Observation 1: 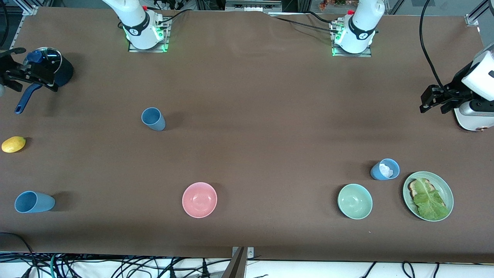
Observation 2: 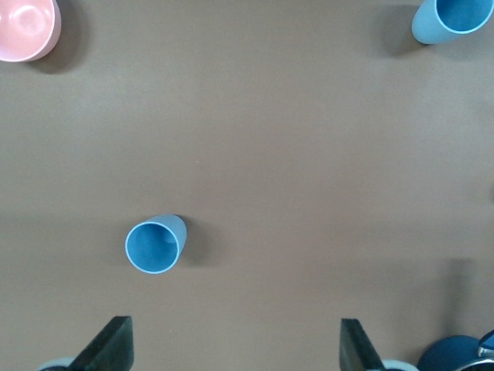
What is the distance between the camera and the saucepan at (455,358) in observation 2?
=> 571 mm
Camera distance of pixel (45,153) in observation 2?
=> 611 mm
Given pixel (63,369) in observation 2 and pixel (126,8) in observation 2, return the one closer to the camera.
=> Pixel (63,369) in observation 2
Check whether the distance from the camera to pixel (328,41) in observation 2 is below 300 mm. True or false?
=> False
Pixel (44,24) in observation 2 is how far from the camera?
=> 568 mm
